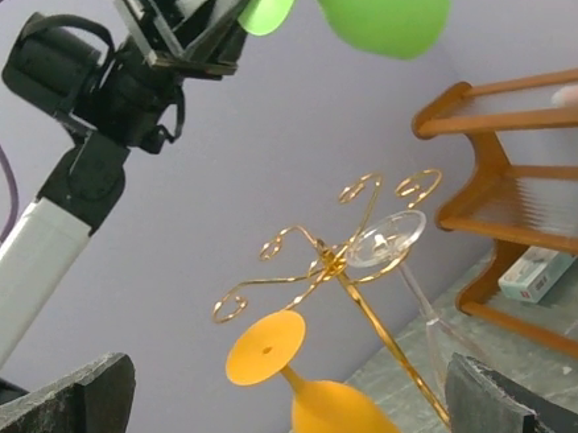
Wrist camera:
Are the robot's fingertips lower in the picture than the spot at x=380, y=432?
no
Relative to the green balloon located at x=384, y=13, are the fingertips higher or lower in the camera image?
lower
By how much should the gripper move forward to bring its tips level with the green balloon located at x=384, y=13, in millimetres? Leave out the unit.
363
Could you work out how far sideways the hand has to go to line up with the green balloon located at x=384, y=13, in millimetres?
60 to the right
